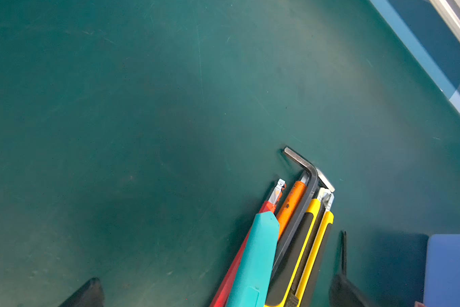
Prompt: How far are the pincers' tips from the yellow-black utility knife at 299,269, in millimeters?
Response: The fingertips are 122mm from the yellow-black utility knife at 299,269.

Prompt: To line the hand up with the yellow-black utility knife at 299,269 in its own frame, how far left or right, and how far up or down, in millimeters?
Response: The sideways and vertical offset from the gripper's axis to the yellow-black utility knife at 299,269 is 70mm to the right and 79mm down.

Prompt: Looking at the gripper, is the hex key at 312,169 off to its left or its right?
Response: Hmm, right.

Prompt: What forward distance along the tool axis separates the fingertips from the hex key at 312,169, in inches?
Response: 5in along the approach axis.

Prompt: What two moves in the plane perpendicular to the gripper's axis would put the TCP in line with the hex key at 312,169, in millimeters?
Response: In the gripper frame, pointing the fingers straight at the hex key at 312,169 calls for a shift of 97mm to the right and 30mm down.

